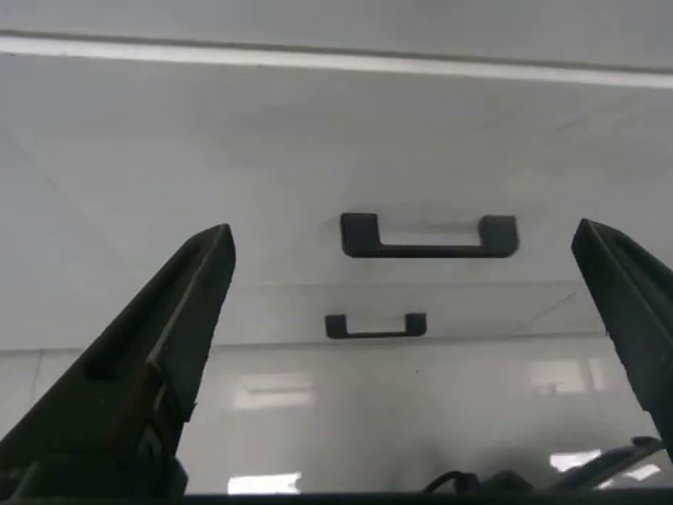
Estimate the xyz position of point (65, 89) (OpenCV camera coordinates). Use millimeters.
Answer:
(-105, -63, 184)

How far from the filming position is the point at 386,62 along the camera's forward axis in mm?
179

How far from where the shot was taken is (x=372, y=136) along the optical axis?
21.6 centimetres

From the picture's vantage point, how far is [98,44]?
6.63 inches

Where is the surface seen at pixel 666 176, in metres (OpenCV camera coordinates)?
(0.195, -0.045, 0.252)

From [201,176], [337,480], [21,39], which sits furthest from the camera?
[337,480]

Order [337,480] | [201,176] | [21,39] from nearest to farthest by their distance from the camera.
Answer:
[21,39], [201,176], [337,480]

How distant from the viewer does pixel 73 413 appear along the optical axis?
7.4 cm

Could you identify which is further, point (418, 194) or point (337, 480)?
point (337, 480)

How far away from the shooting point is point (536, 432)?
57.9 centimetres

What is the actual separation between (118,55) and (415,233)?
19.9 centimetres

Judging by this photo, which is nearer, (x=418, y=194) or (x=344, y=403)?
(x=418, y=194)

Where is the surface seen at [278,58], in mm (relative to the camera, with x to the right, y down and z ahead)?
(-22, -74, 175)

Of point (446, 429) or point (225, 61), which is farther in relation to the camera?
point (446, 429)

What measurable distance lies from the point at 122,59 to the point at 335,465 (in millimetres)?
524

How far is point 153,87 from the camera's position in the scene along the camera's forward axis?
0.607ft

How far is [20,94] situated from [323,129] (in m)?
0.120

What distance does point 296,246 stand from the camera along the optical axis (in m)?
0.322

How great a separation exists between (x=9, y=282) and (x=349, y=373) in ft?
1.256

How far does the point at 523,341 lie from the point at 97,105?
0.594 metres

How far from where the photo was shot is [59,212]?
268 mm

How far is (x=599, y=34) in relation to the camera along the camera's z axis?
0.553ft

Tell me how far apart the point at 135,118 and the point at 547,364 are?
1.977 feet
